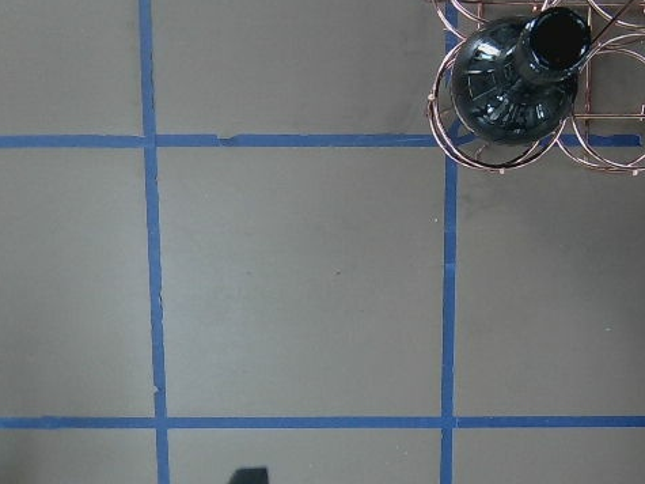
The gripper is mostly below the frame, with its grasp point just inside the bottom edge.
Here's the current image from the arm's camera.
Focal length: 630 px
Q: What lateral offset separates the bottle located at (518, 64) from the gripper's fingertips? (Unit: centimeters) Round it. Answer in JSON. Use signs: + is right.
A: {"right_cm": 4}
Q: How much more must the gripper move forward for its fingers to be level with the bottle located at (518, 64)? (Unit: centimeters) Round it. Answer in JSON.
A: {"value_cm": 13}
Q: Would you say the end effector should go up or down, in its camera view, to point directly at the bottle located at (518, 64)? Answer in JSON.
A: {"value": "up"}
